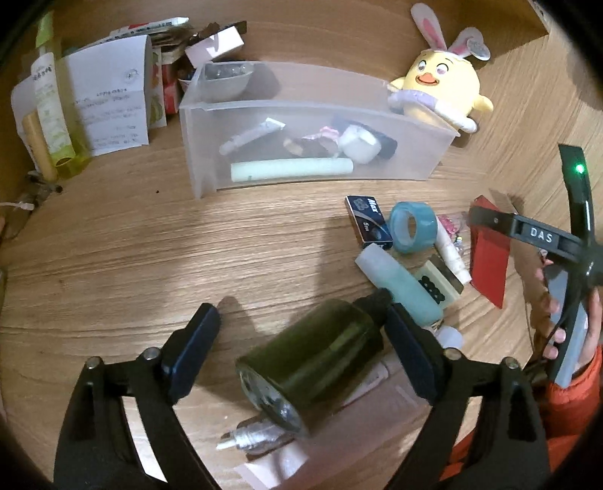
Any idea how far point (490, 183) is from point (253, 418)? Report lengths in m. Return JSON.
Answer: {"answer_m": 0.471}
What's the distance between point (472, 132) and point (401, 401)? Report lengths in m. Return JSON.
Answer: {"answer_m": 0.411}
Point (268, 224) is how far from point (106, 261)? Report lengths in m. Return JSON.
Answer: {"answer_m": 0.126}
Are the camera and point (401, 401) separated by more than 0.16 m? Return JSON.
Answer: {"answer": false}
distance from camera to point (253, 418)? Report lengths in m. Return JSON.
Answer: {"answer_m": 0.091}
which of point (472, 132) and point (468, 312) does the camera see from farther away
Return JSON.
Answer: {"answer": "point (472, 132)"}
